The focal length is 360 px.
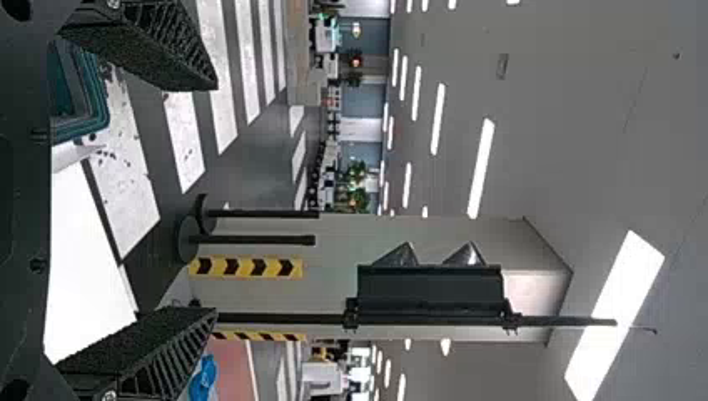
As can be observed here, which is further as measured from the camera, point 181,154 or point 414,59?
point 414,59

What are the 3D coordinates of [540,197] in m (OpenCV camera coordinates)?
(1.540, -0.007, 2.987)

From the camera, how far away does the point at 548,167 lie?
2.865 metres

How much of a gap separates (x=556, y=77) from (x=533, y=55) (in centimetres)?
49.0

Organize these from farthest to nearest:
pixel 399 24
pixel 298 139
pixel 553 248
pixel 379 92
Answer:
pixel 379 92 > pixel 399 24 > pixel 298 139 > pixel 553 248

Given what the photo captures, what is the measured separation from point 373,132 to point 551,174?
12.567 metres

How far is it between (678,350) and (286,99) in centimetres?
570.4

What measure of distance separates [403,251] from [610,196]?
4.389 feet

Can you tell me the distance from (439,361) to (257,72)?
15.633 ft

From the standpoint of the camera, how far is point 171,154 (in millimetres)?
2253

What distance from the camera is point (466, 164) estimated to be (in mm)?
4837

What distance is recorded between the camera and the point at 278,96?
5.495 metres

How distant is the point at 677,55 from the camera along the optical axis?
1754 mm

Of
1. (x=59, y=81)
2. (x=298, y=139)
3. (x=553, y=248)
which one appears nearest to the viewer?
(x=59, y=81)

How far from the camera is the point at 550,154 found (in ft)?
9.358

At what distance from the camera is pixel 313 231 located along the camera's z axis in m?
2.957

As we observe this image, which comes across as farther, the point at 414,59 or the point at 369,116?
the point at 369,116

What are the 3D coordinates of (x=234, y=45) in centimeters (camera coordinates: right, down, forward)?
(-112.6, -144.1, 339.3)

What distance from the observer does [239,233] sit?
2939 mm

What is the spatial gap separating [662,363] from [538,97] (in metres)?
2.098

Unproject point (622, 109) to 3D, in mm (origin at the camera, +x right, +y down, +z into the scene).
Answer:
(1565, -523, 2097)

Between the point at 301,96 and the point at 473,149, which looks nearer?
the point at 473,149

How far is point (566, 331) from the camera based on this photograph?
2.533 m
